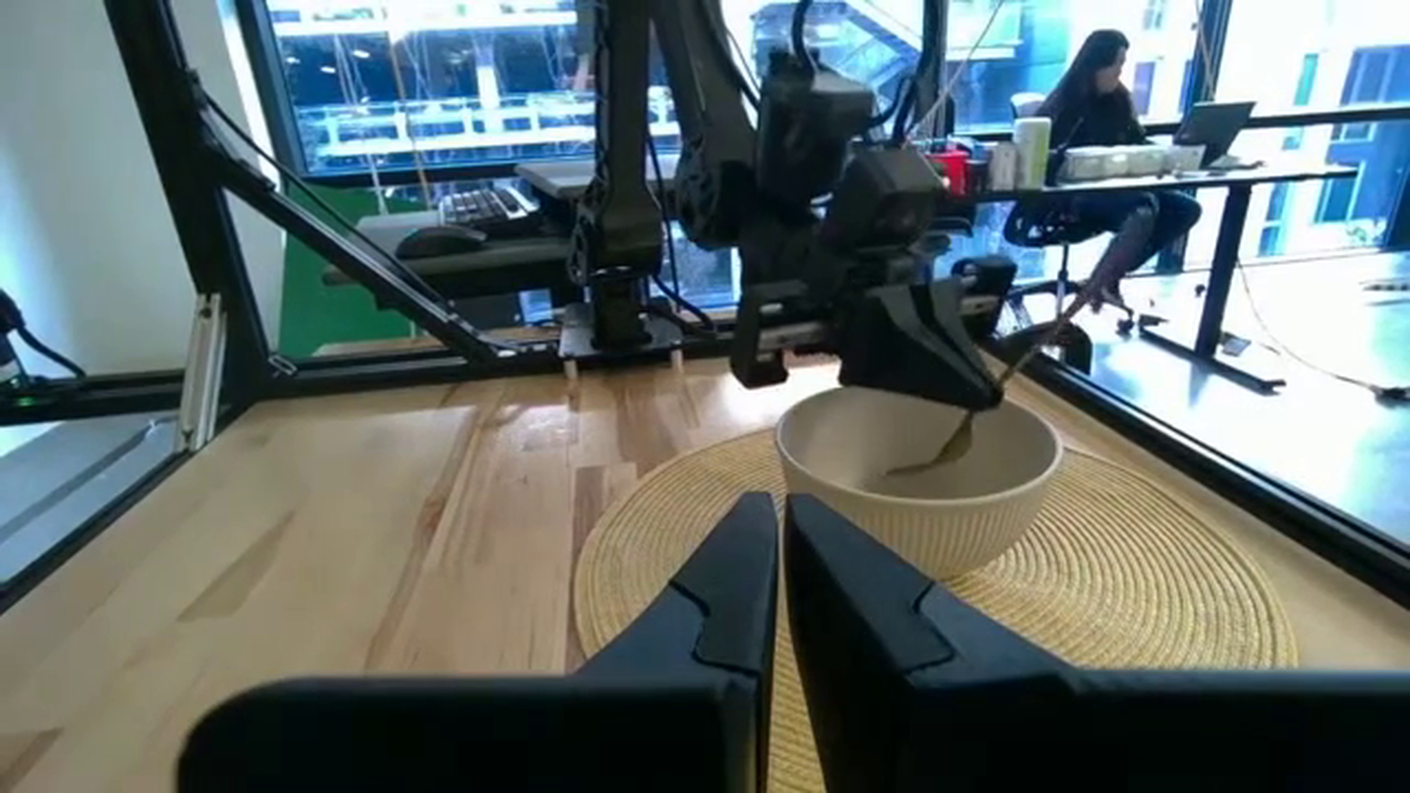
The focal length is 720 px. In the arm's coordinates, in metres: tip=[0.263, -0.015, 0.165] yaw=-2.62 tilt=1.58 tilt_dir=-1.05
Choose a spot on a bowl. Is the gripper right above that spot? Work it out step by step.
Bowl: at (952, 514)
Going straight down, the gripper lands: below the image
Error right in the image ≈ 0.083 m
Error up in the image ≈ 0.175 m
Image right, in the arm's axes = (cos(yaw), sin(yaw)) = (cos(-2.62), sin(-2.62)) = (-0.867, -0.498)
Image up, in the arm's axes = (-sin(yaw), cos(yaw)) = (0.498, -0.867)
Move = error right · image right + error up · image up = 0.083 · (-0.867, -0.498) + 0.175 · (0.498, -0.867) = (0.015, -0.193) m
Target = tip + move = (0.263, -0.015) + (0.015, -0.193) = (0.278, -0.208) m
Length of the move = √(0.015² + (-0.193)²) = 0.194 m
Lined up (within 0.02 m)? 0.194 ≥ 0.02, so no
